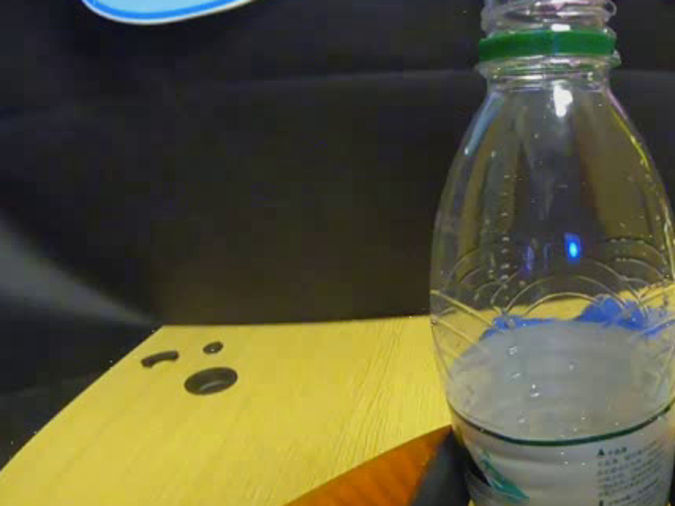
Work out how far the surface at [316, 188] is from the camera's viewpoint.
Approx. 46.2 cm.
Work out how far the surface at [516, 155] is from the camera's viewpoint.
Approx. 8.9 cm.
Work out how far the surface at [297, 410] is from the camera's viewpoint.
Approx. 39.9 cm.
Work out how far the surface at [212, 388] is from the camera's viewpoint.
Approx. 45.4 cm.
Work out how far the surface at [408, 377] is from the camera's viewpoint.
Approx. 42.0 cm.
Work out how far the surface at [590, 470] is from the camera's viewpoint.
Approx. 9.2 cm.
